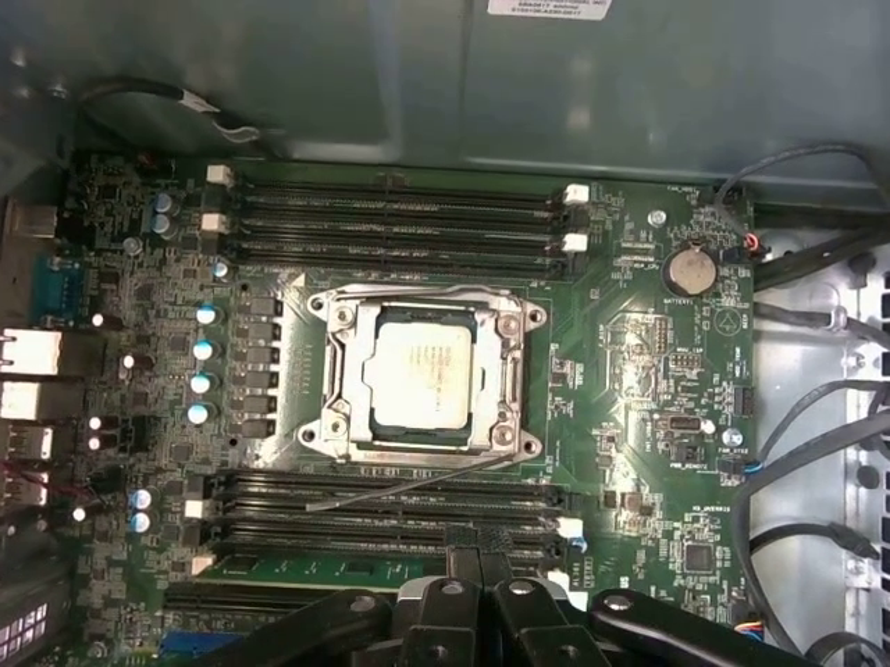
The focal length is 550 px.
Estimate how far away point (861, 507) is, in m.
0.25
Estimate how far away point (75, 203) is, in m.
0.24
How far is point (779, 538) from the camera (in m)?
0.24
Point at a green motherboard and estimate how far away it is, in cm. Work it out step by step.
Location: (622, 277)
Opposite edges: (87, 410), (749, 403)
Size in pixels = √((749 − 87)² + (410 − 403)²) = 662 px
True size ≈ 28.7 cm
Depth = focal length × true size ÷ size in pixels = 550 × 28.7 ÷ 662 = 23.8 cm
